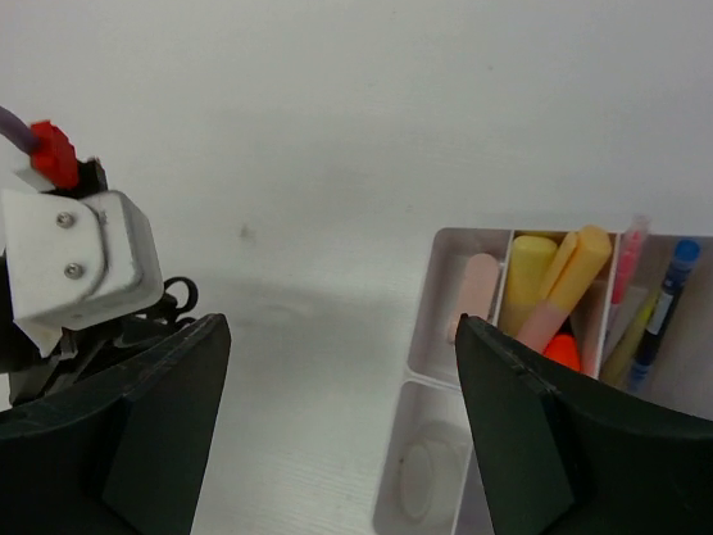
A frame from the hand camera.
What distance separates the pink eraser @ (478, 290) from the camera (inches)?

About 13.1 in

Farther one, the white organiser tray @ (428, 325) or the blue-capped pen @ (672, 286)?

The white organiser tray

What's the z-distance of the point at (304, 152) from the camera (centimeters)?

About 43.4 cm

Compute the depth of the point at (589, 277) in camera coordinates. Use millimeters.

About 249 mm

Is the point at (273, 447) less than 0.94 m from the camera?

Yes

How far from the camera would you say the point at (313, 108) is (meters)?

About 0.440 m

